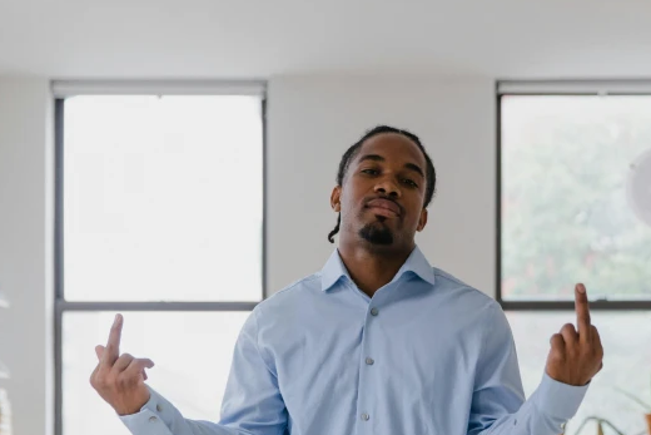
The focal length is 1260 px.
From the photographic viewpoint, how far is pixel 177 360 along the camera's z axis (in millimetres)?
6142

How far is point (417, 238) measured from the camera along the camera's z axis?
5.92m

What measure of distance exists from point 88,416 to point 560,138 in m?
2.66

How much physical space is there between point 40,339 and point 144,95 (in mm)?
1277

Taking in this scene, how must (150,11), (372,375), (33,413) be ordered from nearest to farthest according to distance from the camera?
(372,375)
(150,11)
(33,413)

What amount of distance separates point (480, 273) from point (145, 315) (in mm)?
1636

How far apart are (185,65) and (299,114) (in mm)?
581

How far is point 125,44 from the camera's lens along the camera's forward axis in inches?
214

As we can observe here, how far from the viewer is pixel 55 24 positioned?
514 cm

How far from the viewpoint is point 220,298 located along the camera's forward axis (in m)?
6.18

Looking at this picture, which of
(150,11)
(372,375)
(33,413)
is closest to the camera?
(372,375)

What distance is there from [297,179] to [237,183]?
39 cm

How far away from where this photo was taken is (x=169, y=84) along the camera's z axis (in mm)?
6139

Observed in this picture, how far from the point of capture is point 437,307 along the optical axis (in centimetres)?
193

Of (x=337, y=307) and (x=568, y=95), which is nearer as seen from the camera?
(x=337, y=307)

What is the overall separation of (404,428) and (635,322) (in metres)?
4.49

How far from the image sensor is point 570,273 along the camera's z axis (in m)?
6.13

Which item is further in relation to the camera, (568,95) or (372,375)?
(568,95)

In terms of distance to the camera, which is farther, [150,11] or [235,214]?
[235,214]

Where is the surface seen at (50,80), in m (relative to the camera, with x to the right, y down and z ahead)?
(-1.32, -0.65, 6.13)

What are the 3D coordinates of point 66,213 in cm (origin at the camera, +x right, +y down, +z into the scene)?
(-127, -2, 625)

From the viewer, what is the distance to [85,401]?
6.13m

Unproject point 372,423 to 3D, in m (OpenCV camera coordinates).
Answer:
(0.07, 0.30, 1.85)
